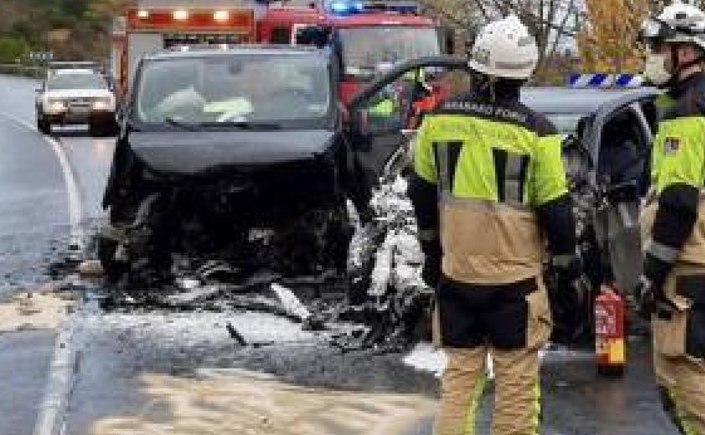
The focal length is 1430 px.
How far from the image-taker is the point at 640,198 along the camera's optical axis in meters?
8.45

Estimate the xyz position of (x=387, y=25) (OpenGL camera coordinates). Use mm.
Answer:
(531, 2892, -21450)

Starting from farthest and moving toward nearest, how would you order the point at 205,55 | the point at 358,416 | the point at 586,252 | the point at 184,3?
the point at 184,3 > the point at 205,55 > the point at 586,252 > the point at 358,416

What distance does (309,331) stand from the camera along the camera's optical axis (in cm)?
914

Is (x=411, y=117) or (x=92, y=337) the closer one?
(x=92, y=337)

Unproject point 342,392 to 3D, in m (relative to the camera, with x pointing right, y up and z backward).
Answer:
(-0.05, -0.92, -7.59)

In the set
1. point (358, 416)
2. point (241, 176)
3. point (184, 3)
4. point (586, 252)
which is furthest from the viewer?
point (184, 3)

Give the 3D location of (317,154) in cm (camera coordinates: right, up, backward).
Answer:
(-26, 47, -1048)

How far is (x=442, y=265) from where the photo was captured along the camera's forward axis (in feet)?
17.4

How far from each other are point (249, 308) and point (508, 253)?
4.94 meters

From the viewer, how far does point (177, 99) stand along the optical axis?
11808mm

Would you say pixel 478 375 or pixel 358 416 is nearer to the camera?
pixel 478 375

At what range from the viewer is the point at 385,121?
12391 mm

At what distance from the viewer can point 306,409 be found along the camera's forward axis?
724 cm

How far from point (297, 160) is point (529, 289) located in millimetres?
5378

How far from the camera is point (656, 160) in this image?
5.17 meters

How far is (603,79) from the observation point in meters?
10.8

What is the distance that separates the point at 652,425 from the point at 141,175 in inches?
193

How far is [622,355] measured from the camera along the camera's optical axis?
311 inches

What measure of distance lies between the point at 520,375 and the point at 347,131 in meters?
6.13

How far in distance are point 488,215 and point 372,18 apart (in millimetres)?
17051

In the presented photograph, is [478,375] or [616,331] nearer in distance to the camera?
[478,375]

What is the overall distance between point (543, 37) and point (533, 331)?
30.8 meters
